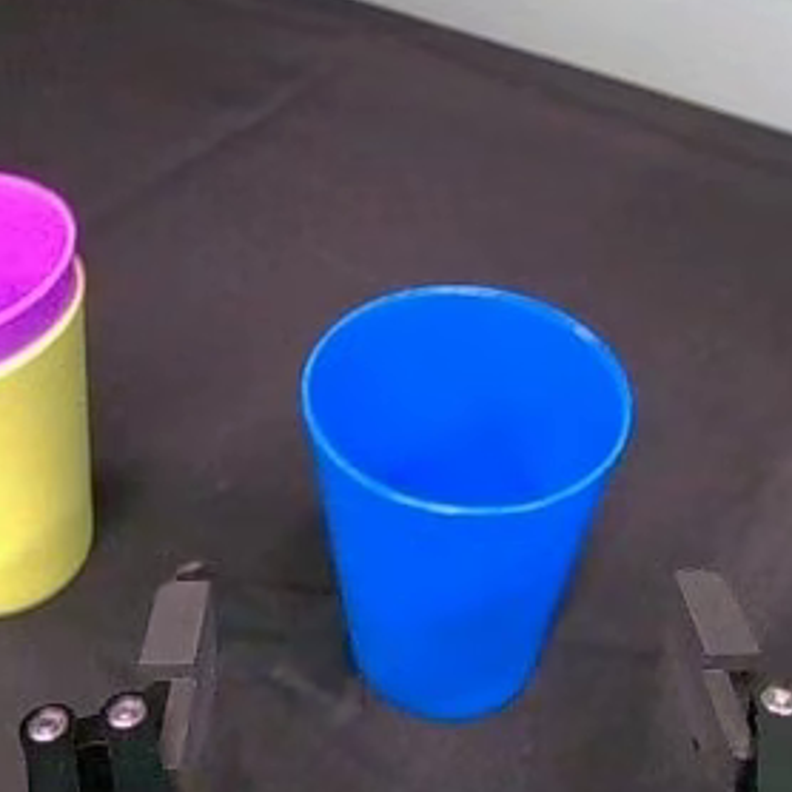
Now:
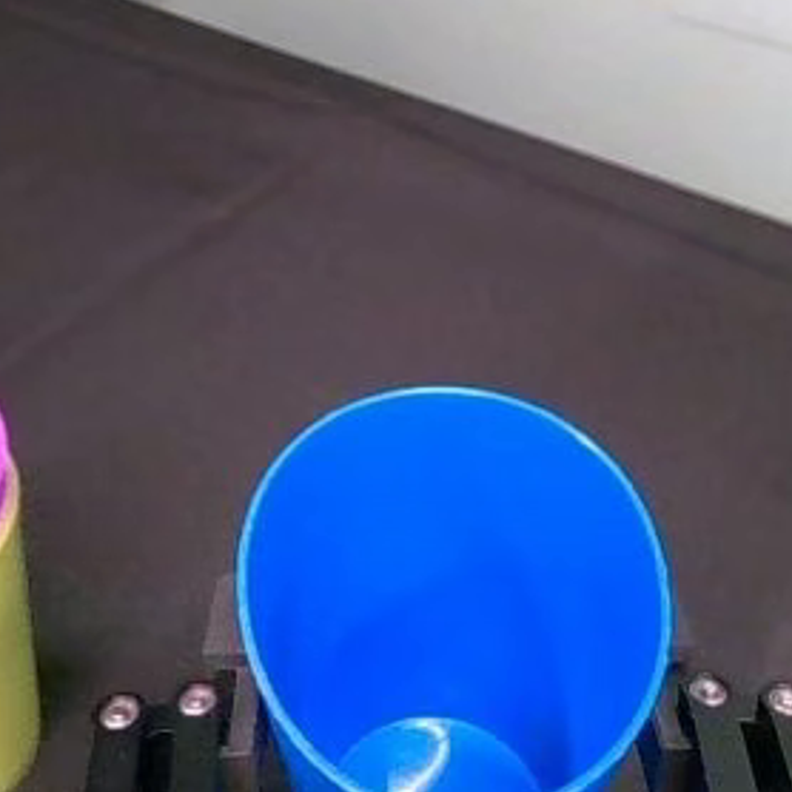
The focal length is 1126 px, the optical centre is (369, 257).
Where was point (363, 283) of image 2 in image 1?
[388, 178]
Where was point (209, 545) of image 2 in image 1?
[247, 391]
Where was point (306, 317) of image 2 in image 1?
[334, 206]
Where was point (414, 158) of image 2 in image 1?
[435, 74]
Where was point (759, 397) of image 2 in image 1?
[762, 275]
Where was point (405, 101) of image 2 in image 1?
[427, 26]
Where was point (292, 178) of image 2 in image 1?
[319, 90]
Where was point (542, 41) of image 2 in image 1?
out of view
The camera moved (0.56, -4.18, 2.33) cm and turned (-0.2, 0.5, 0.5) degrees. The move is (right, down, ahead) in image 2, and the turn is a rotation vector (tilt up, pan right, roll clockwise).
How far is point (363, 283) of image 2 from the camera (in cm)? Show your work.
Same point in image 1: (388, 178)
Lens distortion: small
Without the rotation = (388, 178) rotated by (0.2, -0.5, -0.5) degrees = (377, 174)
Parallax in y = 174 - 283 = -109 px
Pixels from centre = 174 - 257 = -83 px
Depth = (focal length × move down - pixels from centre × move ahead) / parallax = (1126 × (-4.18) - (-83) × 2.33) / (-109) = (-4706.68 - (-193.39)) / (-109) = -4513.29 / (-109) = 41.4 cm
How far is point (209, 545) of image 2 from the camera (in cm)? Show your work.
Same point in image 1: (247, 391)
Lens distortion: small
Without the rotation = (247, 391) rotated by (0.2, -0.5, -0.5) degrees = (238, 388)
Parallax in y = 388 - 545 = -157 px
Pixels from centre = 388 - 257 = 131 px
Depth = (focal length × move down - pixels from centre × move ahead) / parallax = (1126 × (-4.18) - 131 × 2.33) / (-157) = (-4706.68 - 305.23) / (-157) = -5011.91 / (-157) = 31.9 cm
